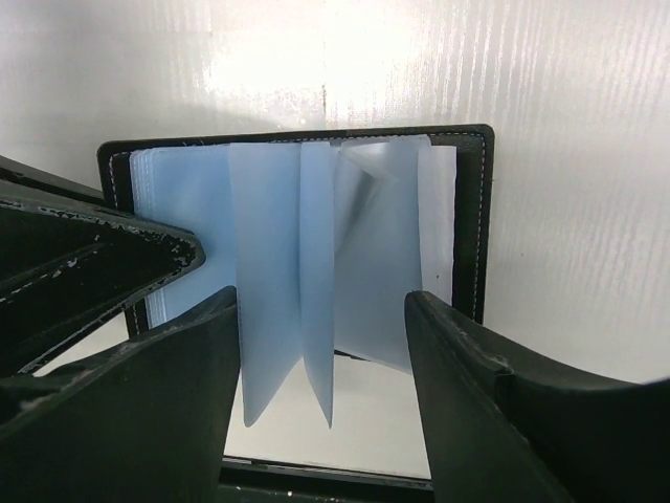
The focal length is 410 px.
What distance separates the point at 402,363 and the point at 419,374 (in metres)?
0.04

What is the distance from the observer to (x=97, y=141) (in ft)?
0.63

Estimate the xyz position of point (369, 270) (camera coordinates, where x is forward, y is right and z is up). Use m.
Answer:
(0.165, 0.015, -0.009)

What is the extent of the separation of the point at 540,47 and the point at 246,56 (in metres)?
0.12

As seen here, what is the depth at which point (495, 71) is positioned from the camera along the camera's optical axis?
16.5 centimetres

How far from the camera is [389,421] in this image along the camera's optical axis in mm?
213

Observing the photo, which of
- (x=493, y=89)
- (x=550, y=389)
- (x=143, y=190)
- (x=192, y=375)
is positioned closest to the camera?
(x=550, y=389)

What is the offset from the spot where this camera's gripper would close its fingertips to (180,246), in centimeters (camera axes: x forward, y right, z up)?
(0.1, -5.3, 1.9)

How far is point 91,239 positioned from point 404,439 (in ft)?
0.58

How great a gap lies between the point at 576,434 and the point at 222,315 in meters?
0.09

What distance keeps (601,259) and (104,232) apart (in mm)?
199

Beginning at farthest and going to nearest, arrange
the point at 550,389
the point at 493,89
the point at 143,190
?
the point at 493,89, the point at 143,190, the point at 550,389

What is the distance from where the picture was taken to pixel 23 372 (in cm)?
12.4

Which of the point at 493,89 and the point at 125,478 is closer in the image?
the point at 125,478

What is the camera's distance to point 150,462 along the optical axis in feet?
0.24

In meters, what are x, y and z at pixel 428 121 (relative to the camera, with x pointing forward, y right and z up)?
(0.173, 0.041, 0.054)

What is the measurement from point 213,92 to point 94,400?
6.07 inches

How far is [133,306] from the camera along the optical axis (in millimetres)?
163

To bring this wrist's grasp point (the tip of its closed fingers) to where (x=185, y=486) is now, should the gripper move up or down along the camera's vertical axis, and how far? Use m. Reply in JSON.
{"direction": "down", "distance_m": 0.035}

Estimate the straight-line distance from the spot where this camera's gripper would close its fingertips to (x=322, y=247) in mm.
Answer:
19

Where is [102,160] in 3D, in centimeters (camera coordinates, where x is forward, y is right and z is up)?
(14.2, -8.0, 3.0)

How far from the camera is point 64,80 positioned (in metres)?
0.18

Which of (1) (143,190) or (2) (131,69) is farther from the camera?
(2) (131,69)

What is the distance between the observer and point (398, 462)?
0.22 metres

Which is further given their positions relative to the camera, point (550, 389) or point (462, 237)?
point (462, 237)

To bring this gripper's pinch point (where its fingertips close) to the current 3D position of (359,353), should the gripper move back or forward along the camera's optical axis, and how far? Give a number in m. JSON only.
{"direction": "forward", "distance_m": 0.029}

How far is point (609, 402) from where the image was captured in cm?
4.5
